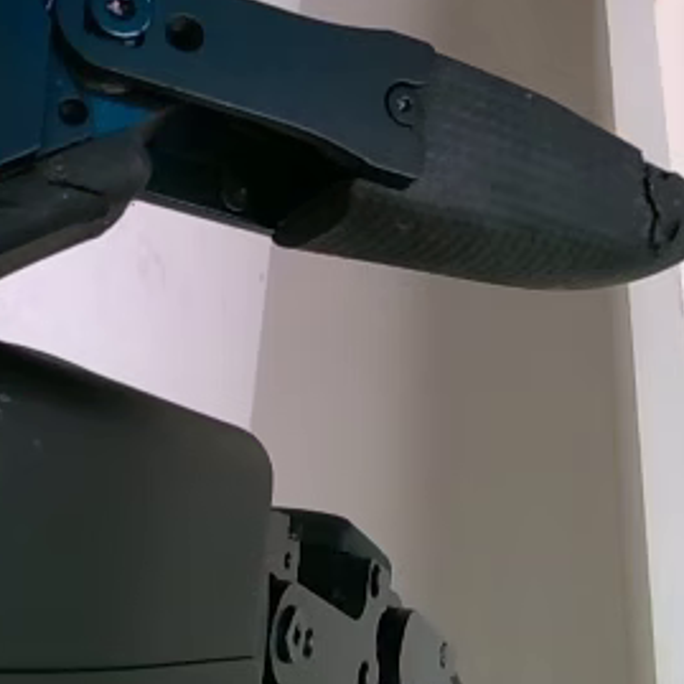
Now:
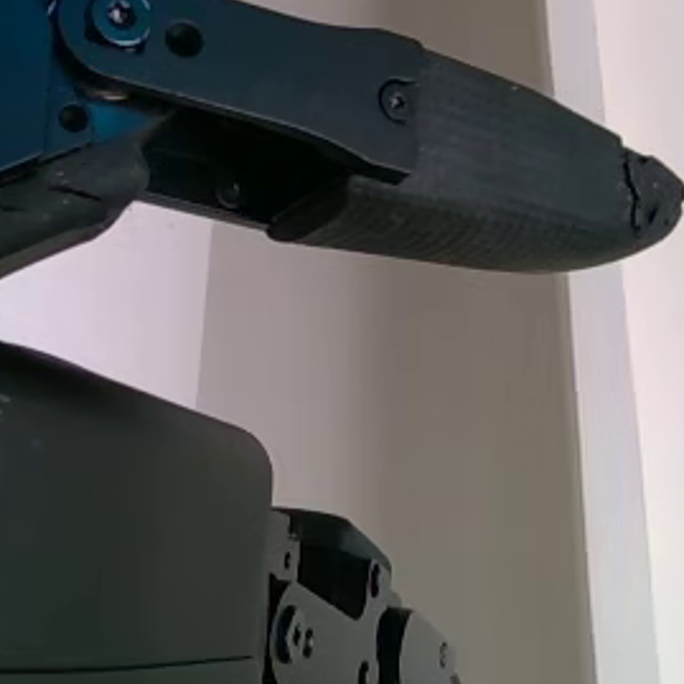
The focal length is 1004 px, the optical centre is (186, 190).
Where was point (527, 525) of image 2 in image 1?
[590, 636]
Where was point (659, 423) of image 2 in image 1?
out of view
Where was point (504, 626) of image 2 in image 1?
out of view
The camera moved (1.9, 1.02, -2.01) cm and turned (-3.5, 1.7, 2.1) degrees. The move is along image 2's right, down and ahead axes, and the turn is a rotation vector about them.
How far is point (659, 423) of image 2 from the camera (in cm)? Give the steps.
Match in image 1: out of view, so can't triangulate
Depth ≈ 80.5 cm
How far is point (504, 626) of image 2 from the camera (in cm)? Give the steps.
Match in image 1: out of view, so can't triangulate
Depth ≈ 72.2 cm
